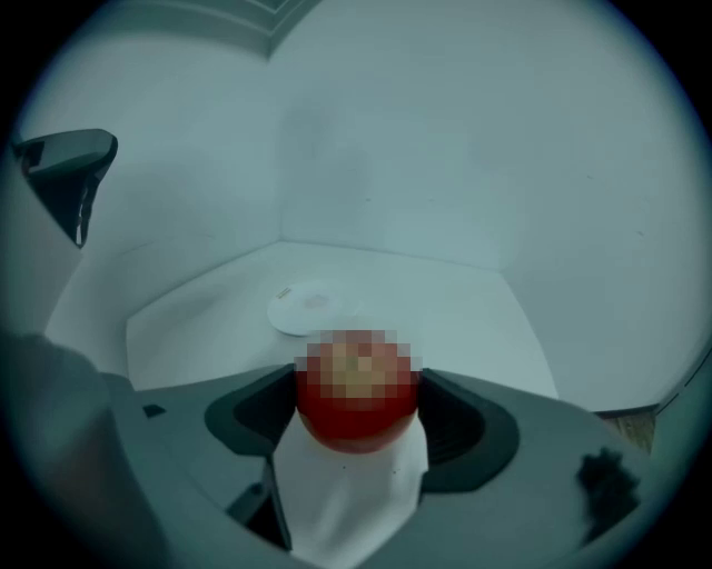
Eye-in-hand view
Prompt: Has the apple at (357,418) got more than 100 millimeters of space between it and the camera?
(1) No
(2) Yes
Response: 1

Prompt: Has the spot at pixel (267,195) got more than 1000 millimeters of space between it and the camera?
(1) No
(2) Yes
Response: 1

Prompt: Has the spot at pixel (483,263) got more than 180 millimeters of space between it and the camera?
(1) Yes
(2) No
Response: 1

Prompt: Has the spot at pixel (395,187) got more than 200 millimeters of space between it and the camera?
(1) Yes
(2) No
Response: 1

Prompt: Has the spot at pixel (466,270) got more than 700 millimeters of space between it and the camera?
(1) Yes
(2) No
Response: 2

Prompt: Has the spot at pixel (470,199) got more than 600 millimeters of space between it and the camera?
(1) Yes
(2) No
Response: 2

